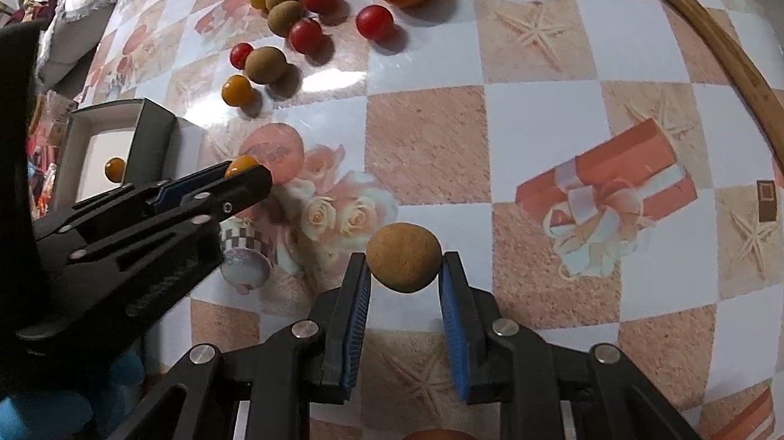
Operator: Guess how far the brown longan near <405, 255> is from the lens.
Robot: About 0.105 meters from the camera.
Operator: Before the grasp: does the brown longan near <405, 255> fit within a 0.013 meters grip aperture? Yes or no?
Robot: no
